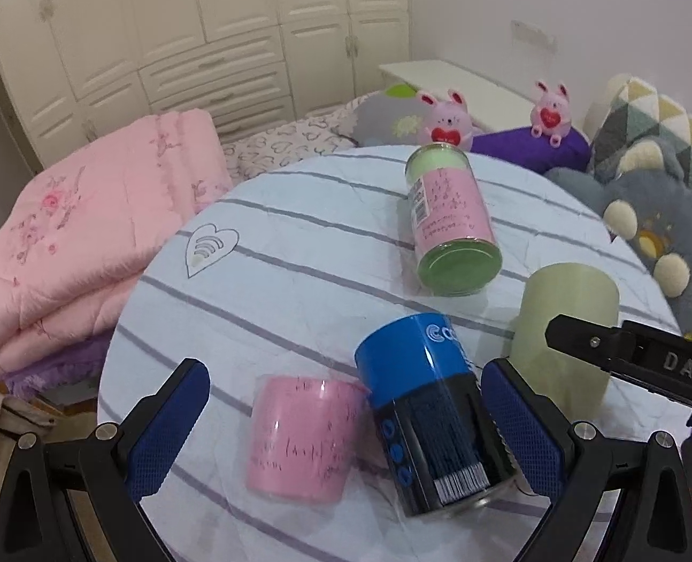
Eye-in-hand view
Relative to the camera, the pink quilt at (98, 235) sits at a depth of 609 mm.
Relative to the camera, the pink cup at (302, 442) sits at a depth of 147 mm.
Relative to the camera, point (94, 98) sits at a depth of 1159 mm.
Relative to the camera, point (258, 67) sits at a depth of 1460 mm.
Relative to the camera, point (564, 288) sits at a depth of 171 mm.
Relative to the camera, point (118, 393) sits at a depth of 217 mm.
